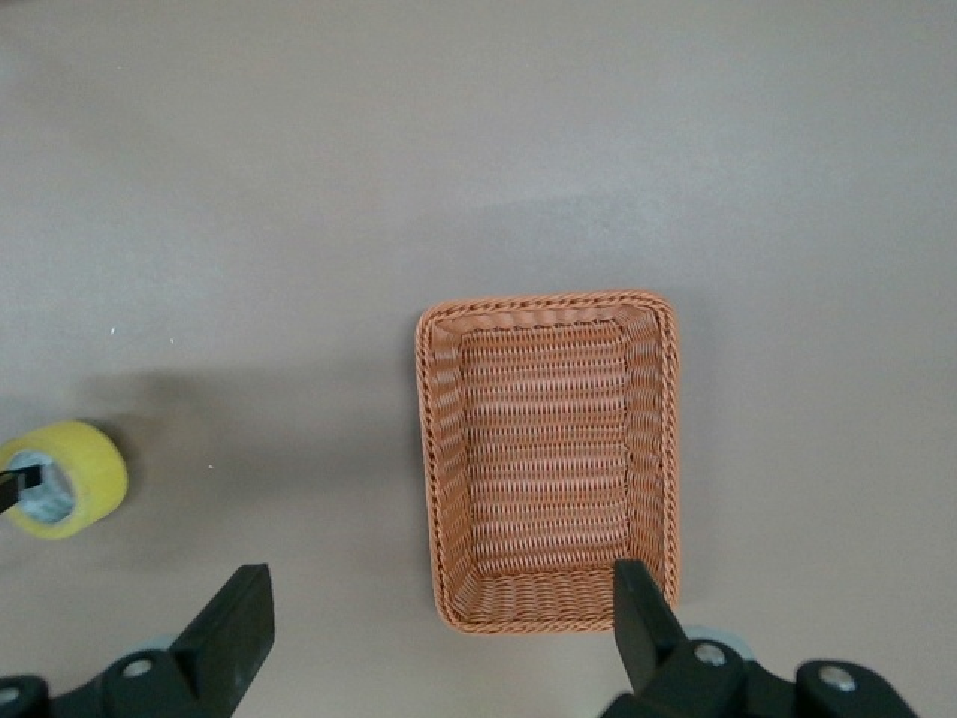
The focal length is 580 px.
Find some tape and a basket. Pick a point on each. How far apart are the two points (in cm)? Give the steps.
Tape: at (68, 476), depth ≈ 56.0 cm
Basket: at (548, 298), depth ≈ 55.9 cm
Gap across the image ≈ 50.0 cm
Depth gap = 56.0 − 55.9 = 0.1 cm
Total distance = √(gap across the image² + depth gap²) = √(50.0² + 0.1²) = 50.0 cm
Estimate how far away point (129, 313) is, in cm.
62.6
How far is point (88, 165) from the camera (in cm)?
60.4
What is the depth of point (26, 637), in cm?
69.5
